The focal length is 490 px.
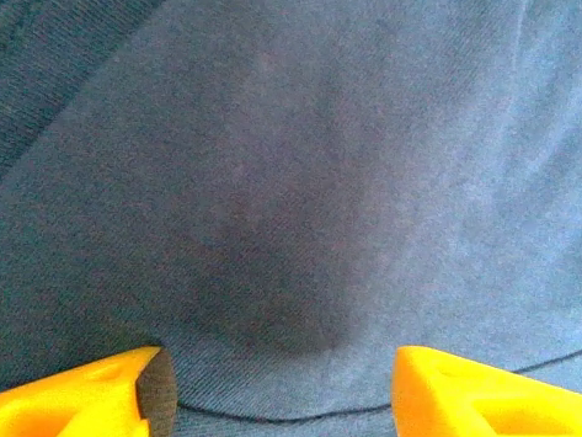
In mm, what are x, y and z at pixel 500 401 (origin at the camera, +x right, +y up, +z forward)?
(31, -27, 74)

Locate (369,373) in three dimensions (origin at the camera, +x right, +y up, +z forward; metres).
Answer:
(0.018, -0.036, 0.116)

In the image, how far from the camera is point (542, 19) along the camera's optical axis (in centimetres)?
11.6

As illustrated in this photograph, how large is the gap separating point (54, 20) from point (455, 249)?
100 mm

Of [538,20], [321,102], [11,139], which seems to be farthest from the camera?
[538,20]

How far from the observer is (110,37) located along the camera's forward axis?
75mm

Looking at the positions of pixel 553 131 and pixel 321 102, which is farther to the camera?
pixel 553 131

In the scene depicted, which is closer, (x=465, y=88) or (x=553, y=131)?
(x=465, y=88)

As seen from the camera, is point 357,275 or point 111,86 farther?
point 357,275

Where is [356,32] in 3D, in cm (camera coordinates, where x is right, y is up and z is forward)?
(1.3, 3.7, 9.4)

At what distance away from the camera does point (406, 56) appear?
9.9 cm

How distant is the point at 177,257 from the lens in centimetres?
8.8

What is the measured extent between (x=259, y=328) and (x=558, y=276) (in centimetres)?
9.4

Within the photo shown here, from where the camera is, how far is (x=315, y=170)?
9.6 cm

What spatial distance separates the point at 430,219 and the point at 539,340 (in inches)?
2.44

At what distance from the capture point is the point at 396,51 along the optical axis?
0.098 metres

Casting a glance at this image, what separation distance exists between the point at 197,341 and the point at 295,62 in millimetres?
56

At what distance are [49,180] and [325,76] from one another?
53 mm

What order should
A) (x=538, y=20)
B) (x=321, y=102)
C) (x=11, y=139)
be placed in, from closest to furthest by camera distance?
(x=11, y=139)
(x=321, y=102)
(x=538, y=20)

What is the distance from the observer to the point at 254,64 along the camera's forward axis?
8.6cm

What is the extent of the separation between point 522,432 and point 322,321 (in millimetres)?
42

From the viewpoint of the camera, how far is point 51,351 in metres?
0.081

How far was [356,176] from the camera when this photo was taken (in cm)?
10.0
